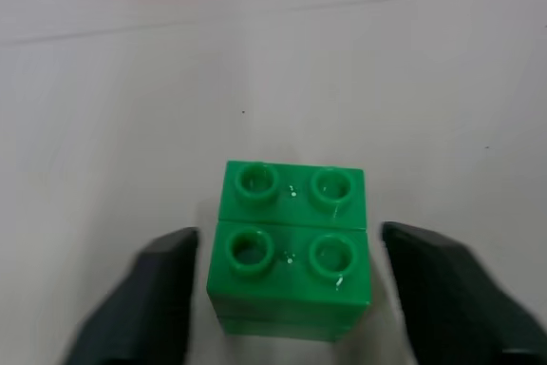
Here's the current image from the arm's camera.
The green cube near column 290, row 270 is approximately 3 centimetres in width.
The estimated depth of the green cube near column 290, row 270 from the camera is 8 centimetres.
